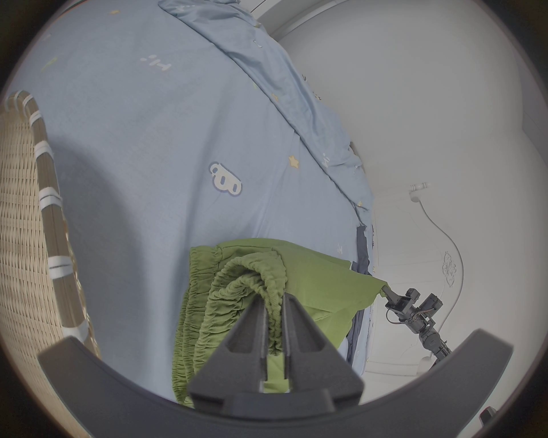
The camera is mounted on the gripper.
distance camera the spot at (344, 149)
53.3 cm
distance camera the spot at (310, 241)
31.7 cm
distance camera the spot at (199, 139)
16.3 cm
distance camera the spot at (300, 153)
36.0 cm
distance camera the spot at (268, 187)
24.3 cm
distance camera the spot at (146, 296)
9.7 cm
